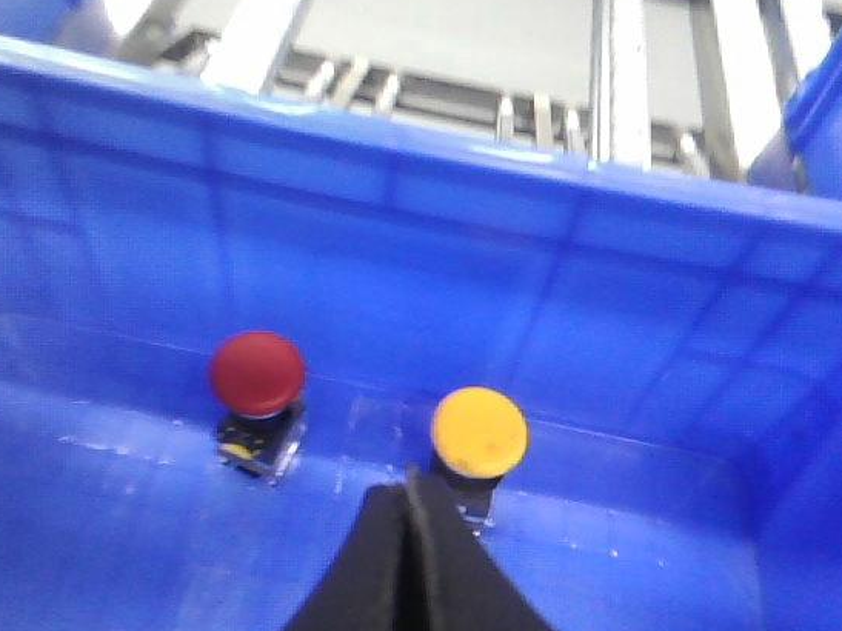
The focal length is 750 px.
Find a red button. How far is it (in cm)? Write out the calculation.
Position in the image: (259, 367)
Opposite edges: (210, 373), (304, 373)
Apparent span = 304 - 210 = 94 px
Actual span ~ 3.6 cm
Distance from the camera = focal length * actual span / apparent span = 750 * 3.6 / 94 = 28.7 cm
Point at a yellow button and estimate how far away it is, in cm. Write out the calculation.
Position in the image: (477, 425)
Opposite edges: (431, 432), (527, 432)
Apparent span = 527 - 431 = 96 px
Actual span ~ 3.7 cm
Distance from the camera = focal length * actual span / apparent span = 750 * 3.7 / 96 = 28.9 cm
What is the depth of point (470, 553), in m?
0.090
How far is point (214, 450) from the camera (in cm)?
35.2
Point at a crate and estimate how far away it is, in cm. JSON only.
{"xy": [111, 217], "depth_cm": 31.0}
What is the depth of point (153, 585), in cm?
32.4
